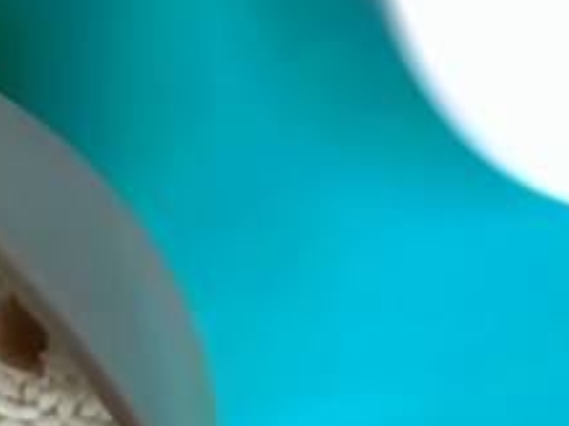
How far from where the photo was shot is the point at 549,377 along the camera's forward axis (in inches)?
8.36

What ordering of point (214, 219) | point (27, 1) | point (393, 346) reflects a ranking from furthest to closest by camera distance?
point (393, 346)
point (214, 219)
point (27, 1)

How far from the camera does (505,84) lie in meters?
0.136

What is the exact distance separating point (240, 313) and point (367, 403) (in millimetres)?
41

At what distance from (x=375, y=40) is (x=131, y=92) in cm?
5.0

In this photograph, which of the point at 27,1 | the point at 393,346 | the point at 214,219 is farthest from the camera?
the point at 393,346

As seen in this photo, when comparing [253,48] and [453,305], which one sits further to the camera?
[453,305]

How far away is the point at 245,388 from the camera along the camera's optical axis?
18.9 cm

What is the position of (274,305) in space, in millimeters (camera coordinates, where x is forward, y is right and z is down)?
(184, -3, 20)

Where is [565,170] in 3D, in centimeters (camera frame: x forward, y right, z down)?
(14.1, 4.5, -0.7)

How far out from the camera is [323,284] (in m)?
0.186

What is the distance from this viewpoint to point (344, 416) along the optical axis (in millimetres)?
199

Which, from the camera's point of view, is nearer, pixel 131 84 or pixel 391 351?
pixel 131 84

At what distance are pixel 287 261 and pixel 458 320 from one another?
0.150 ft

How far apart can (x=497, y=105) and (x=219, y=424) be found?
9.8cm

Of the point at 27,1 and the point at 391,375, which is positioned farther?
the point at 391,375

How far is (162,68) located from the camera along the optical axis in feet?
0.529

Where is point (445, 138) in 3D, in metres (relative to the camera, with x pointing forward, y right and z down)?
(0.183, 0.034, -0.016)

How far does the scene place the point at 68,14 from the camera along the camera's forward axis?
0.502ft

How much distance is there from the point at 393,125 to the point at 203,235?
46 mm

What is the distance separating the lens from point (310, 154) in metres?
0.176

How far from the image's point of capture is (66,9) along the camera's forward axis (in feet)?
0.500

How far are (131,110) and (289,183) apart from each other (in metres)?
0.036
